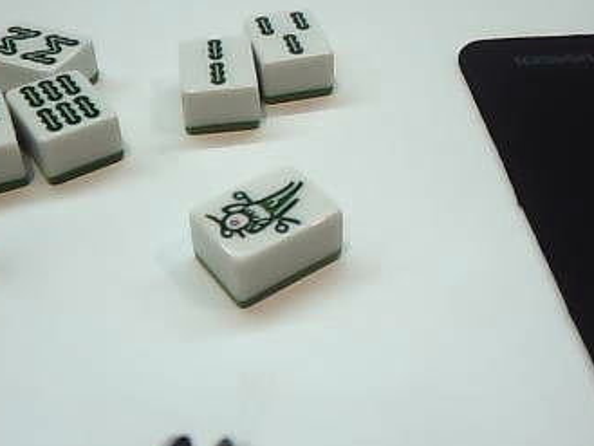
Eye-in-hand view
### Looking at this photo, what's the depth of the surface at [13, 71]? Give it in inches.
approximately 14.0 in

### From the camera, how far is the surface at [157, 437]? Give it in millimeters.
approximately 240 mm

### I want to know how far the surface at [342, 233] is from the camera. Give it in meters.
approximately 0.299 m

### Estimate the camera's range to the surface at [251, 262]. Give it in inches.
approximately 10.4 in

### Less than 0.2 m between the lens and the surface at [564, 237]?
no

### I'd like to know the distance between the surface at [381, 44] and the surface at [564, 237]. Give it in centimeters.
approximately 15.0 cm

